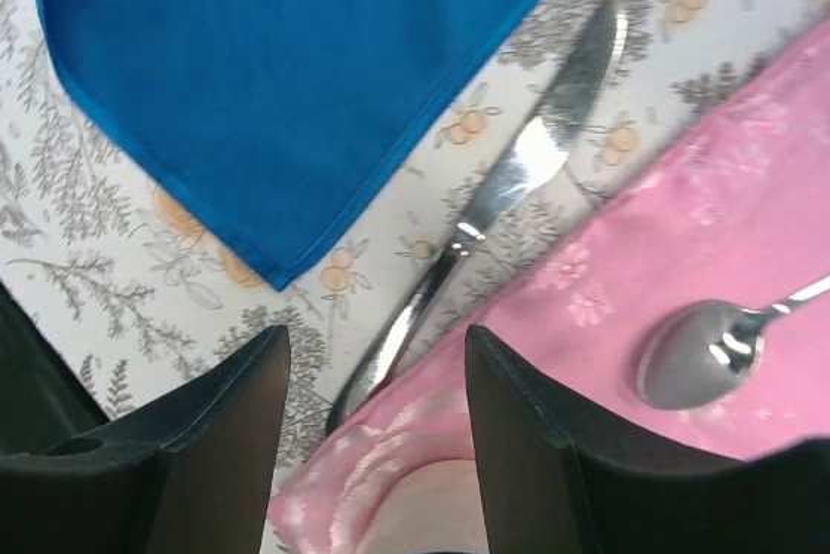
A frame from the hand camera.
[request] Robot self-check: advance 0.65 inches in gripper direction; still short of the small spoon at x=707, y=348? Return a boolean.
[reply] true
[request] how far forward must the claw go to be level with the pink placemat at x=752, y=184
(in inches) Roughly is fine. Number only.
[reply] 3
[request] What distance lies between the silver knife at x=499, y=199 and the tips of the gripper in inches? Roughly is fine. Number only.
[reply] 5
[request] Is the small spoon at x=707, y=348 positioned to the left or right of the gripper in this frame?
[reply] right
[request] Does the pink placemat at x=752, y=184 lie on the left-hand or right-hand side of the gripper?
[reply] right
